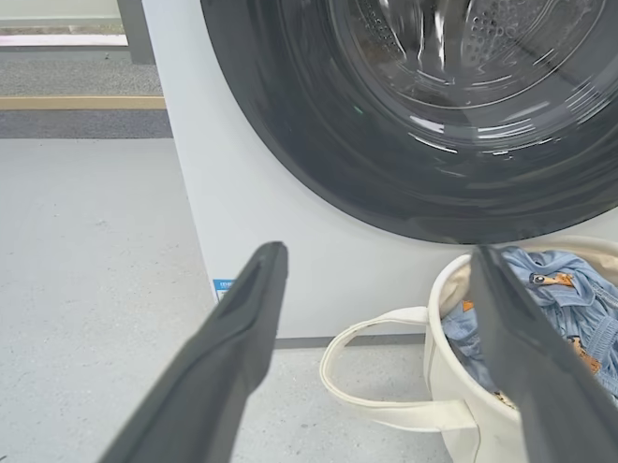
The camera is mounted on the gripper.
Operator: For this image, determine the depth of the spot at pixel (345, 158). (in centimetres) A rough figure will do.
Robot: About 44 centimetres
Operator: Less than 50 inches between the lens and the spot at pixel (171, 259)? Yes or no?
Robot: Yes
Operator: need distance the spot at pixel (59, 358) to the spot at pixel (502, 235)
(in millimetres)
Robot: About 610 millimetres
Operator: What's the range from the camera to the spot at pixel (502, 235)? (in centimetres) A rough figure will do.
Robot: About 47 centimetres
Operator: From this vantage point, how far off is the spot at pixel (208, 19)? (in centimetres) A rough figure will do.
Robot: About 37 centimetres
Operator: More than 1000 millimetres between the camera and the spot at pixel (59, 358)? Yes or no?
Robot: No
